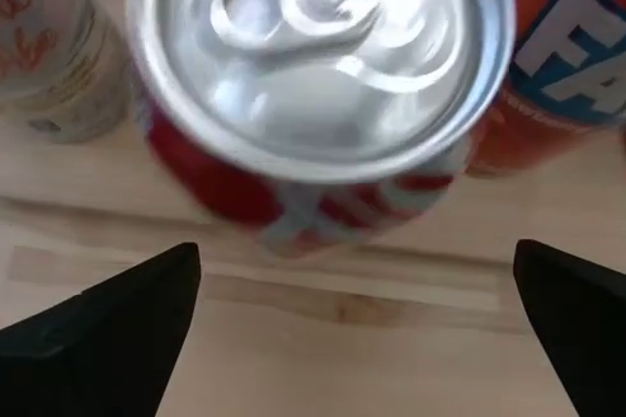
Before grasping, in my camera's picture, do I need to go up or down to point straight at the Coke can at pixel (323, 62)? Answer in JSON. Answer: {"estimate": "up"}
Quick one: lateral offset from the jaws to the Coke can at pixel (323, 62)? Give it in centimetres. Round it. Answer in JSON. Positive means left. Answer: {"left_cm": 1}
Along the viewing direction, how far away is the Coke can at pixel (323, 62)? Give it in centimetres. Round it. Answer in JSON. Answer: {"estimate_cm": 7}
